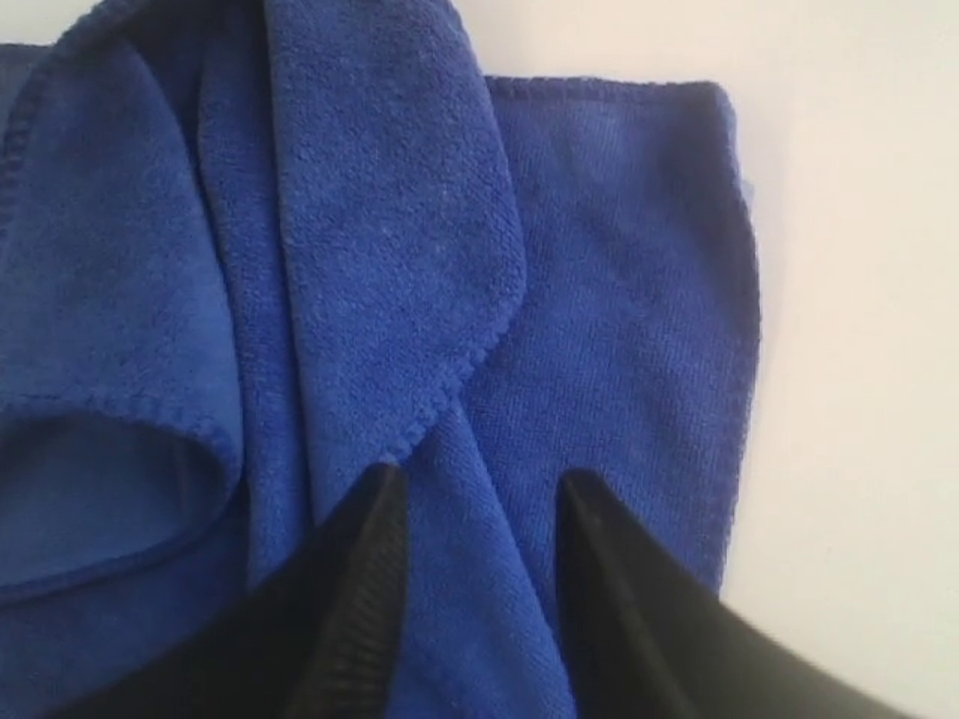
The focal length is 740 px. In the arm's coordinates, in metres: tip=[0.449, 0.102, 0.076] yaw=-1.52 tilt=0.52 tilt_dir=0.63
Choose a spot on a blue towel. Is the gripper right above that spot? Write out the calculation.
Blue towel: at (561, 303)
Going straight down, the gripper lands at: (548, 477)
Error right in the picture ~ 0.002 m
Error up in the picture ~ 0.044 m
Picture right, in the arm's axes = (cos(yaw), sin(yaw)) = (cos(-1.52), sin(-1.52)) = (0.051, -0.999)
Picture up, in the arm's axes = (-sin(yaw), cos(yaw)) = (0.999, 0.051)
Move = error right * picture right + error up * picture up = 0.002 * (0.051, -0.999) + 0.044 * (0.999, 0.051) = (0.044, 0.000) m
Target = tip + move = (0.449, 0.102) + (0.044, 0.000) = (0.493, 0.102) m
Distance to move = sqrt(0.044**2 + 0.000**2) = 0.044 m
Lined up (within 0.02 m)? 0.044 >= 0.02, so no
